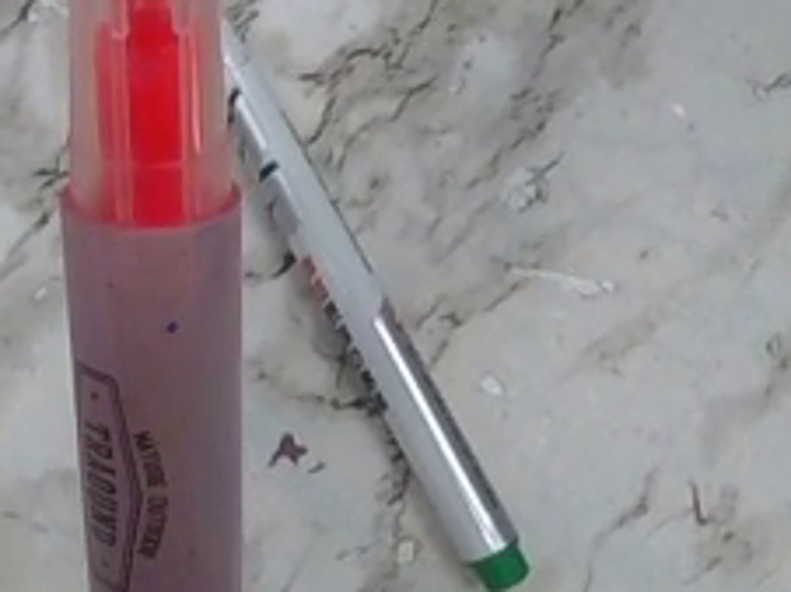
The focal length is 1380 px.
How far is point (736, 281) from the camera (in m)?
0.251
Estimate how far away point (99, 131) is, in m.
0.078
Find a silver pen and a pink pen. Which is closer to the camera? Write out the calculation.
Silver pen: at (302, 208), depth ≈ 23.0 cm
Pink pen: at (155, 278), depth ≈ 8.2 cm
Compare the depths: 8.2 < 23.0
Closer: pink pen
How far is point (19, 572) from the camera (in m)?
0.235
